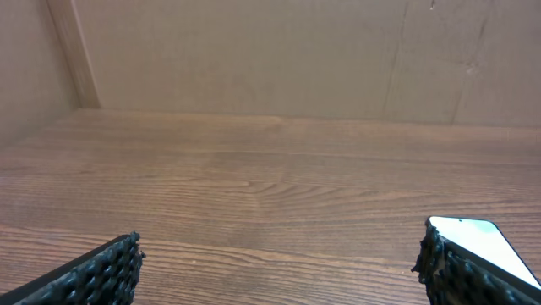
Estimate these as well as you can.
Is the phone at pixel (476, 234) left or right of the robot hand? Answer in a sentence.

Relative to the gripper, the phone at pixel (476, 234) is on the right.

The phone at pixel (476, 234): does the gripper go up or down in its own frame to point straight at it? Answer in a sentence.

To aim directly at the phone at pixel (476, 234), the end effector must shift, in its own frame, down.

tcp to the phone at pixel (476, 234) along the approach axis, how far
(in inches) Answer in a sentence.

For the fingertips to be even with the phone at pixel (476, 234), the arm must advance 6.5 in.

